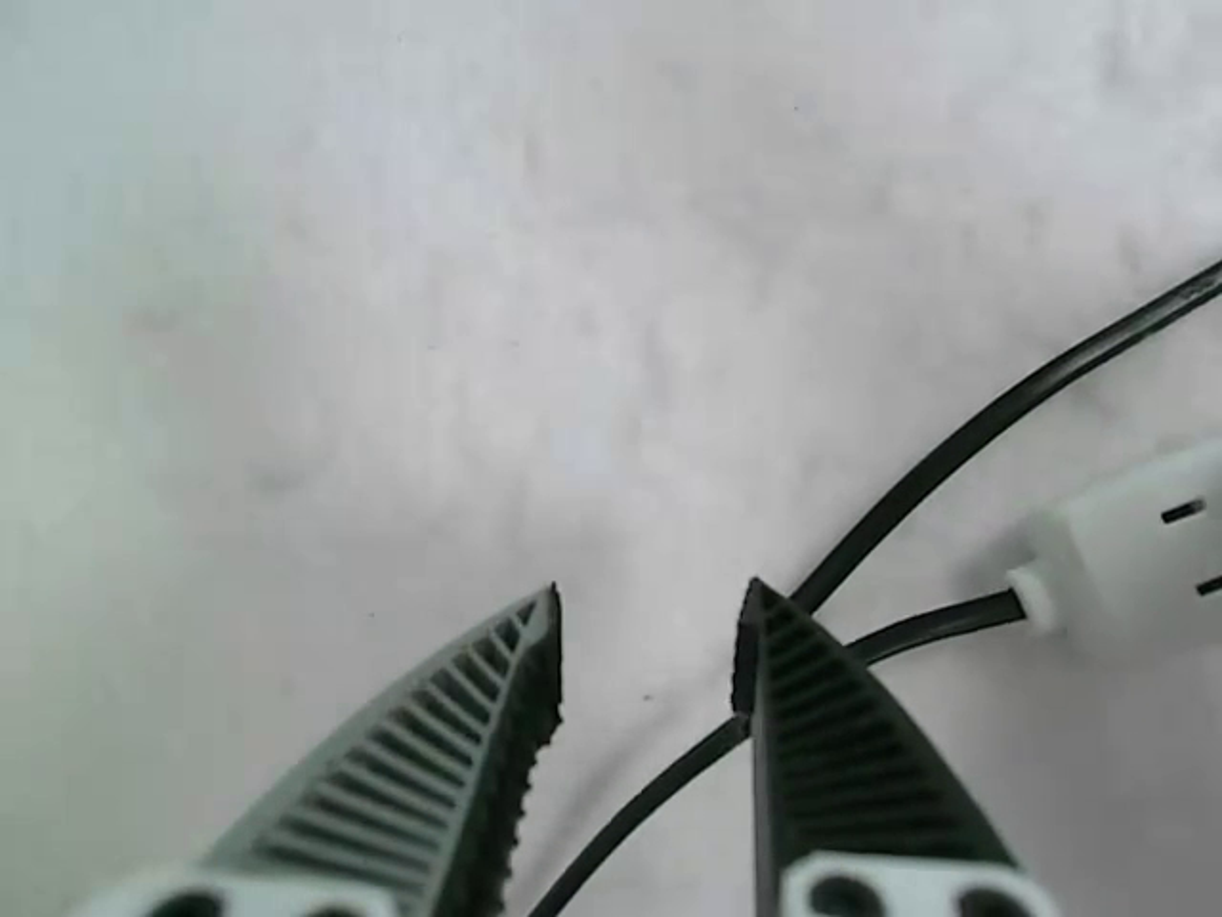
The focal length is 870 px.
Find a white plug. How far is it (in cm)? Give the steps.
Location: (1121, 574)
Edge pixels: (1115, 478), (1115, 656)
Size in the image = 656 − 478 = 178 px
Actual size ≈ 2.7 cm
Depth = focal length × actual size ÷ size in the image = 870 × 2.7 ÷ 178 = 13.2 cm
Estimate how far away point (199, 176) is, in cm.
16.6
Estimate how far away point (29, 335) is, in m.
0.17
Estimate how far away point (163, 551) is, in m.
0.16
